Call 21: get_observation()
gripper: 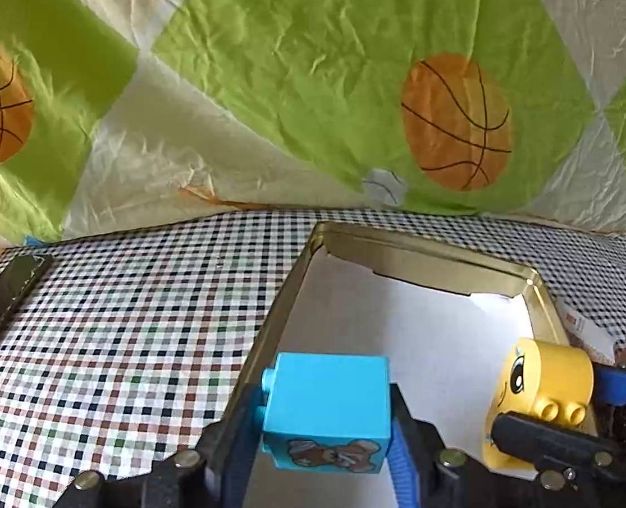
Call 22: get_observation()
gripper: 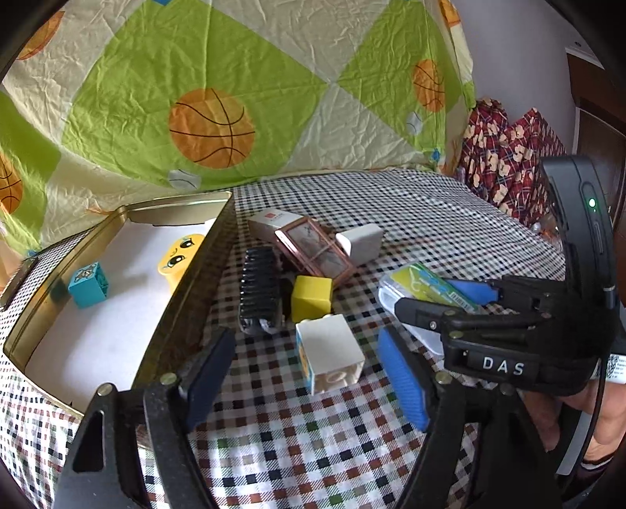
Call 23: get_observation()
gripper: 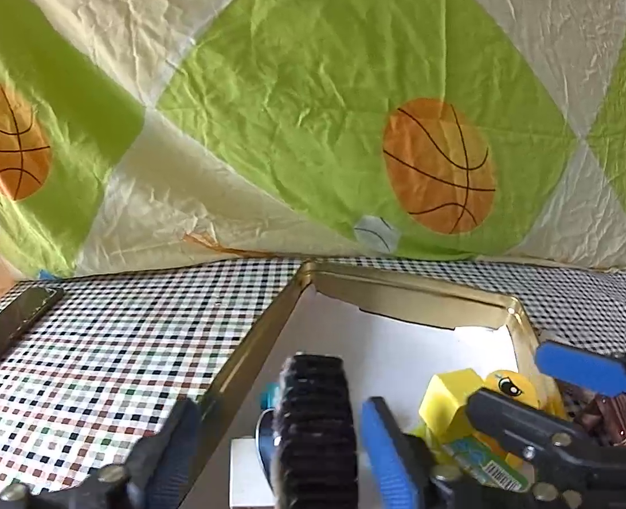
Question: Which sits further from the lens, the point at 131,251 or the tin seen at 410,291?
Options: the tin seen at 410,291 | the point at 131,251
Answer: the point at 131,251

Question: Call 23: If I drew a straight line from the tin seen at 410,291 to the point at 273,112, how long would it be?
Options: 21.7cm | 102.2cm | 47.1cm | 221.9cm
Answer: 21.7cm

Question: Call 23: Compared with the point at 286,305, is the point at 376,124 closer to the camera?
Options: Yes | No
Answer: No

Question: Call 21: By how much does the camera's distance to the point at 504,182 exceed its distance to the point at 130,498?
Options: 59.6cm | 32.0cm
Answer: 32.0cm

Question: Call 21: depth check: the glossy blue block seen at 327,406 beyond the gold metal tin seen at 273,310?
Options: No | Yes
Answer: No

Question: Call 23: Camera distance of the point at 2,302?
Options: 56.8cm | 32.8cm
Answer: 32.8cm

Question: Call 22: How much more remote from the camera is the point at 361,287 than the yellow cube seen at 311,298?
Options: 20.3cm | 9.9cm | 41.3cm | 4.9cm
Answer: 4.9cm

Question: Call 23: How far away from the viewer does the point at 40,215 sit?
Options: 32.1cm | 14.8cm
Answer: 32.1cm

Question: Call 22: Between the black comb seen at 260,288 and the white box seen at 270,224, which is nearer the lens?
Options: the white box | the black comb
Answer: the black comb

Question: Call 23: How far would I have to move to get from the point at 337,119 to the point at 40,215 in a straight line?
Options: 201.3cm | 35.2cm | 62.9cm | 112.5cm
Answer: 35.2cm

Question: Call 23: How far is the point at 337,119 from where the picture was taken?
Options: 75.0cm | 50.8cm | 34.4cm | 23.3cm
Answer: 34.4cm

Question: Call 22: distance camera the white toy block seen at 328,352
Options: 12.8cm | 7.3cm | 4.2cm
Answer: 12.8cm

